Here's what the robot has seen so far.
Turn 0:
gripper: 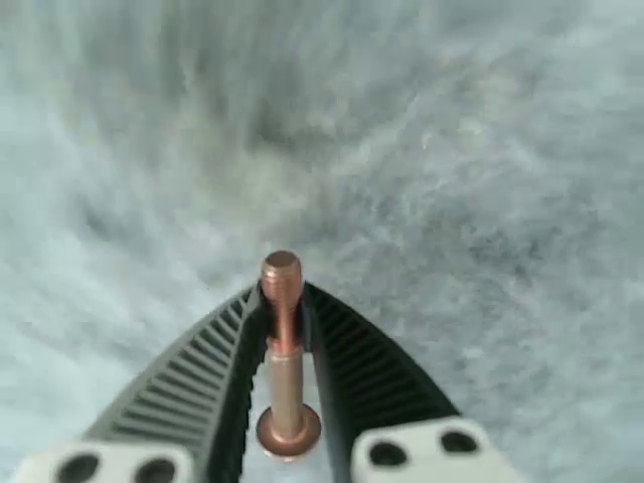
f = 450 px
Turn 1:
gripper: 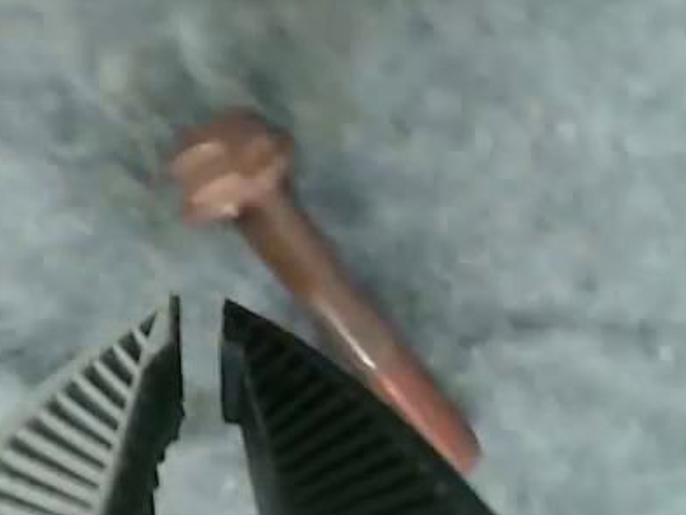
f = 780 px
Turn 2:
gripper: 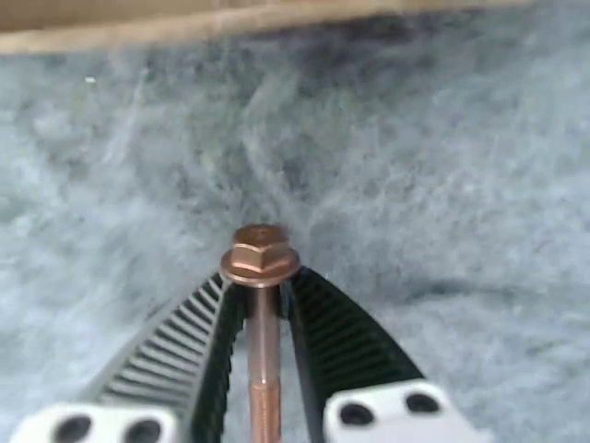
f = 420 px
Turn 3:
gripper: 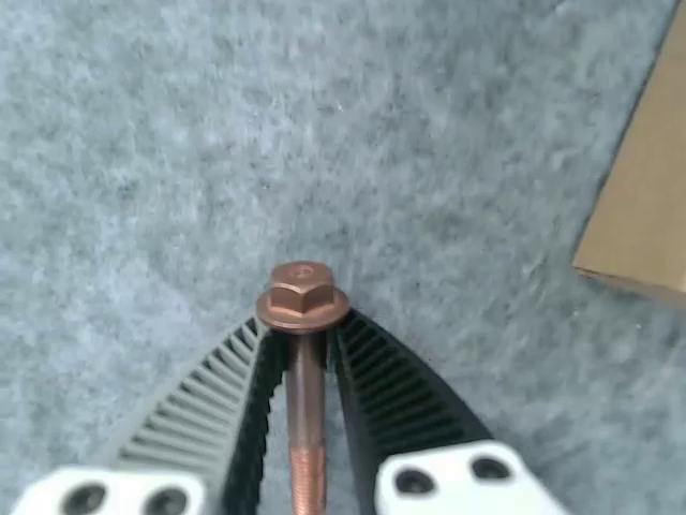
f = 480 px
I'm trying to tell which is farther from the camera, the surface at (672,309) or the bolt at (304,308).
surface at (672,309)
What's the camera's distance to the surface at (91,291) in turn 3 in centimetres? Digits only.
12.7
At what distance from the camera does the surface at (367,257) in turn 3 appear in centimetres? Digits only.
13.3
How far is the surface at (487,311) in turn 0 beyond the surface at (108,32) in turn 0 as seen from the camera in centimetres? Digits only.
3.1
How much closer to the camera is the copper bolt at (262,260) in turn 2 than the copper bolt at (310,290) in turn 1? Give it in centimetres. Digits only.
2.1
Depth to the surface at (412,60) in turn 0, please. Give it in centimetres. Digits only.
11.6
